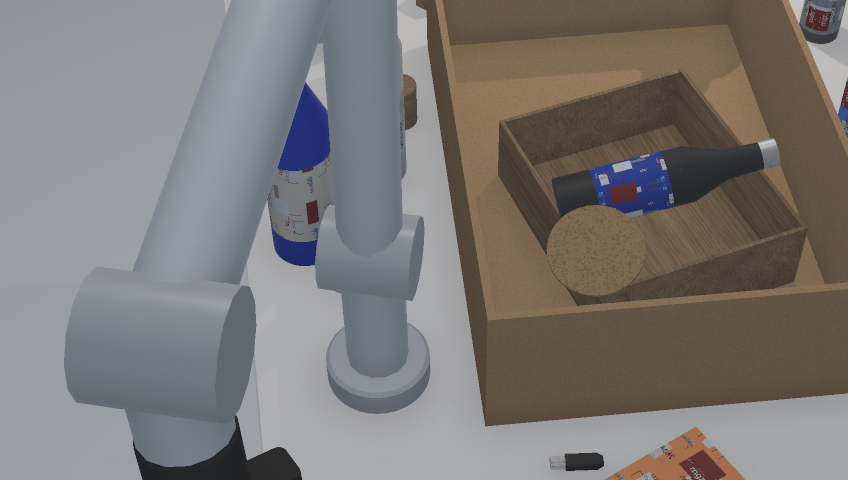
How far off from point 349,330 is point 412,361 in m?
0.086

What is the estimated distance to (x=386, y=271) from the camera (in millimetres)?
1325

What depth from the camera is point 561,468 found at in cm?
141.9

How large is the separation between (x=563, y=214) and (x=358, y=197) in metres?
0.283

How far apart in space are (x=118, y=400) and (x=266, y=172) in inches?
6.57

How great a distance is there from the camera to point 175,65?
309.1cm

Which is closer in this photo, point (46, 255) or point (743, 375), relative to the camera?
point (743, 375)

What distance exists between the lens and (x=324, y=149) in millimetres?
1500

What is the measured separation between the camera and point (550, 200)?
60.88 inches

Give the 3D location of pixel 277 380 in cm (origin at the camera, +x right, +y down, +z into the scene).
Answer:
(-15.3, 14.7, 150.3)

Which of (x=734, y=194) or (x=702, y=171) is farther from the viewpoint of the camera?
(x=734, y=194)

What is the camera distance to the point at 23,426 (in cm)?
246.4

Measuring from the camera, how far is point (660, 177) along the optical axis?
4.812 ft

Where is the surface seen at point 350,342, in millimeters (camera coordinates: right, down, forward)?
(-73, 102, 1438)

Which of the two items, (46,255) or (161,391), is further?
(46,255)

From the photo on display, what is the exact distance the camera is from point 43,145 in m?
2.932

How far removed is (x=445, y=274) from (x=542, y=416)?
22.1 cm
